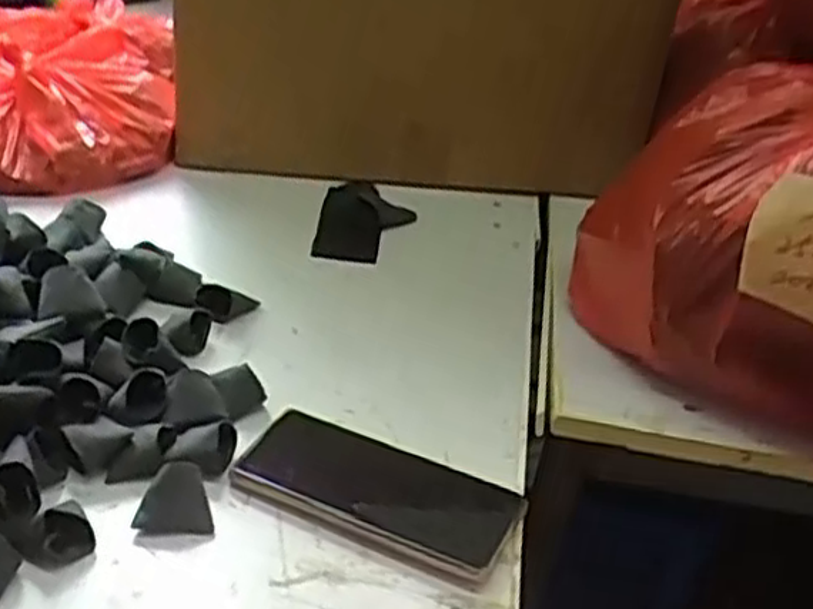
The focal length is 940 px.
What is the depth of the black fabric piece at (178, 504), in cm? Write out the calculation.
Opposite edges: (130, 524), (214, 525)
Physical size ≈ 4.6 cm
Size in pixels = √((214 − 130)² + (525 − 524)²) = 84 px
Depth = focal length × physical size / size in pixels = 940 × 4.6 / 84 = 51.5 cm
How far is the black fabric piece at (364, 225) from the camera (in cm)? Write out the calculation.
Opposite edges: (317, 220), (417, 219)
Physical size ≈ 8.5 cm
Size in pixels = √((417 − 317)² + (220 − 219)²) = 100 px
Depth = focal length × physical size / size in pixels = 940 × 8.5 / 100 = 79.9 cm
